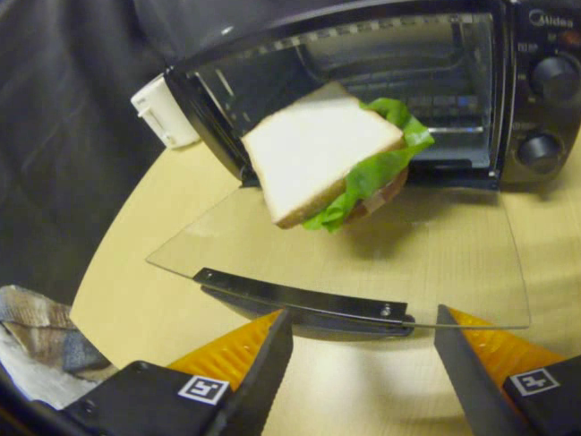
Range to the toaster oven at pixel [393, 89]? A rough figure will do.
The range from the camera to the toaster oven at pixel [393, 89] is 343 millimetres.
In this picture, how far from the camera is pixel [326, 253]? A rough figure will do.
The distance between the camera and pixel [326, 253] comes out to 279 millimetres.
What's the camera depth reading for pixel [465, 21]? A rough figure will do.
Pixel [465, 21] has a depth from the camera of 113 millimetres.
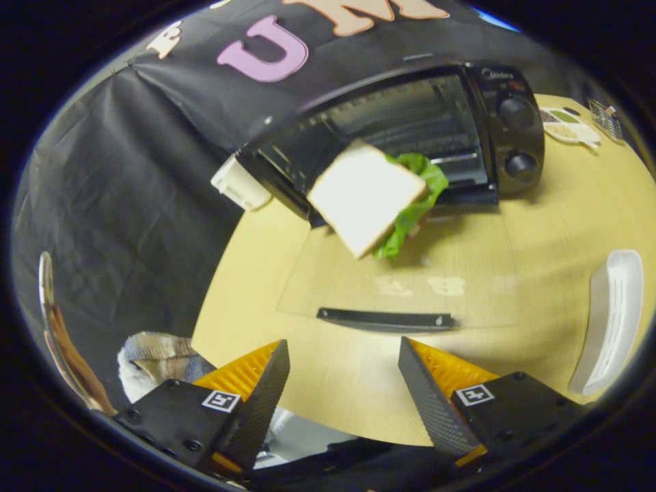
Range to the sandwich at pixel [374, 198]? A rough figure will do.
The range from the camera to the sandwich at pixel [374, 198] is 215 millimetres.
In this picture, how far from the camera is the toaster oven door at pixel [407, 273]? A rough figure will do.
The distance between the camera and the toaster oven door at pixel [407, 273] comes out to 254 millimetres.
What's the camera depth reading for the small white block at pixel [240, 182]? A rough figure will do.
The small white block at pixel [240, 182] has a depth from the camera of 516 millimetres.
